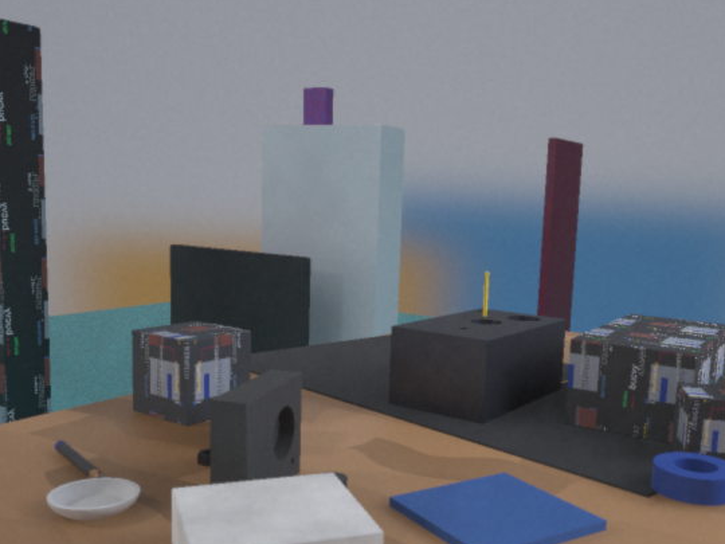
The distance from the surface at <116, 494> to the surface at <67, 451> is 9.1 cm.
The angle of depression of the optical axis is 6°.
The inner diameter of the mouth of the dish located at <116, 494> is 4.9 cm.
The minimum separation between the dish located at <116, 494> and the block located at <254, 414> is 4.8 cm.
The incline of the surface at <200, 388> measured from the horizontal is 90°.
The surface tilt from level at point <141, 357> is 90°.
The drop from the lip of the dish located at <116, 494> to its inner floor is 0.8 cm.
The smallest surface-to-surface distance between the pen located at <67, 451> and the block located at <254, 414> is 9.6 cm.
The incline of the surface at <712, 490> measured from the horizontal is 90°.
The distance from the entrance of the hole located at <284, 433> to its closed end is 1.2 cm.
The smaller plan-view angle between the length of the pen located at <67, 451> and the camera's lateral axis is 54°.
